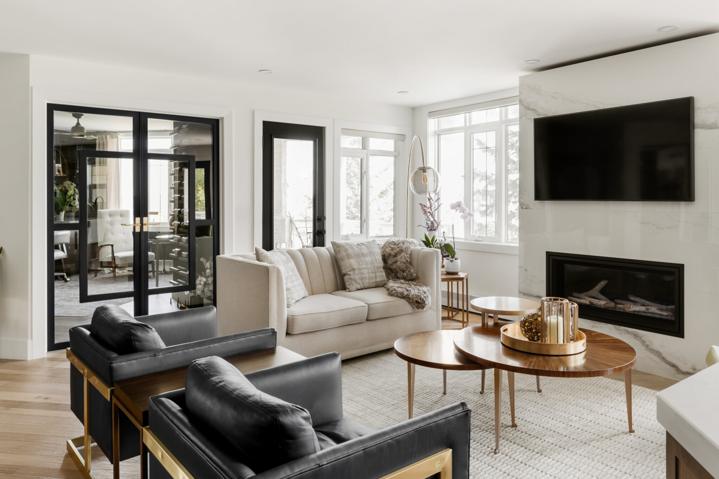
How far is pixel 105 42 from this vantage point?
379cm

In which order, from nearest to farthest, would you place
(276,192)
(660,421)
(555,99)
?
(660,421)
(555,99)
(276,192)

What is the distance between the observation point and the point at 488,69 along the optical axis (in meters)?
4.63

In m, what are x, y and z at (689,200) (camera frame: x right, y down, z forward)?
(2.34, -0.28, 3.60)

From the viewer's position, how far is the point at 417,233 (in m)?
6.58

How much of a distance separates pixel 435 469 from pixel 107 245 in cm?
409

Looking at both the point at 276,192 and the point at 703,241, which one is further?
the point at 276,192

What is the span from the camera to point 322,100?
576 centimetres

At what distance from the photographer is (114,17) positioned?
328cm

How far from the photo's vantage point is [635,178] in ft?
12.8

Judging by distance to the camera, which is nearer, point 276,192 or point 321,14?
point 321,14

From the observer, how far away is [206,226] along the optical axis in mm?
5137

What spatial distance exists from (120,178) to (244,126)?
1.28 metres

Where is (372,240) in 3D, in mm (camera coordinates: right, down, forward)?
(126, 12, 5165)

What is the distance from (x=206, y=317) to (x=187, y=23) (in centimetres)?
196

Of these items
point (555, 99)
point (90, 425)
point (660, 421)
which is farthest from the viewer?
point (555, 99)

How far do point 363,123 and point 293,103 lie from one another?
0.97m

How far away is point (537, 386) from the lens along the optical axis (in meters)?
3.46

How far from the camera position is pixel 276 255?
164 inches

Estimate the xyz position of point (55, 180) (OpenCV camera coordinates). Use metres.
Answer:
(-2.54, -0.49, 4.35)

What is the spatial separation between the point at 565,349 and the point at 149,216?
378cm

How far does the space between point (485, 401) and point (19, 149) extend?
402 cm
